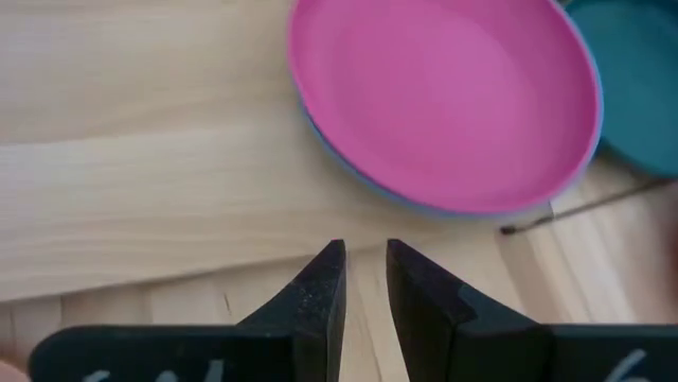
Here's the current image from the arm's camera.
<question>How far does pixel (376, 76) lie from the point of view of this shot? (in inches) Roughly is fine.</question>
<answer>Roughly 9 inches</answer>
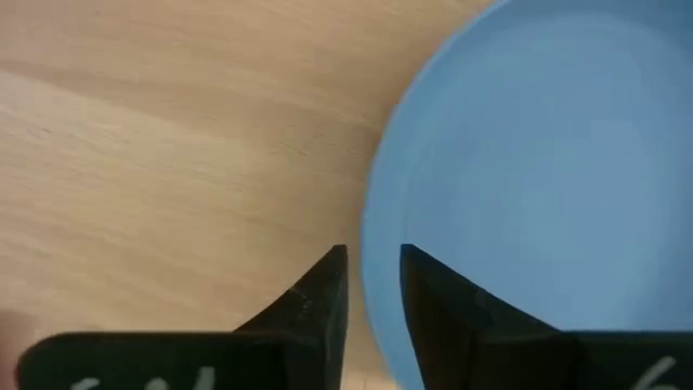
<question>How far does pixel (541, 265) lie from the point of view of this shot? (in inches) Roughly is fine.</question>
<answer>Roughly 6 inches</answer>
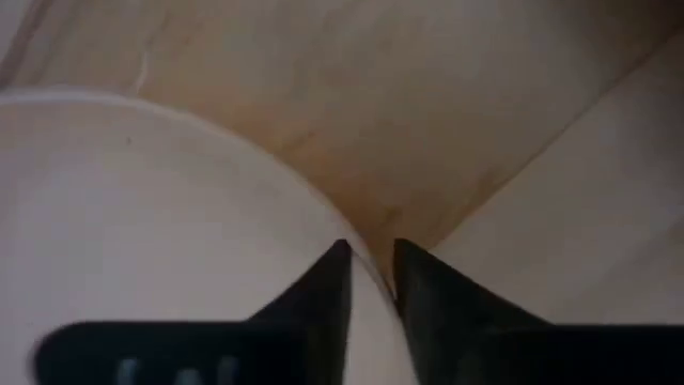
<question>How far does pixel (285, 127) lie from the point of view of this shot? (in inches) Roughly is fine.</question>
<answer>Roughly 4 inches</answer>
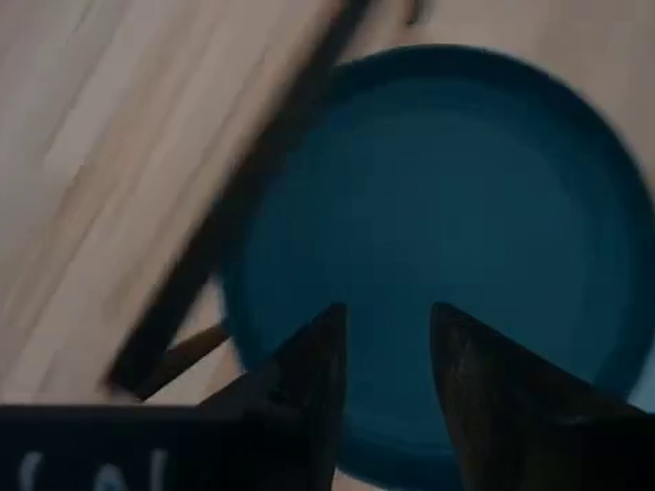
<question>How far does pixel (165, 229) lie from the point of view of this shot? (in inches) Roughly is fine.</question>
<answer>Roughly 11 inches</answer>
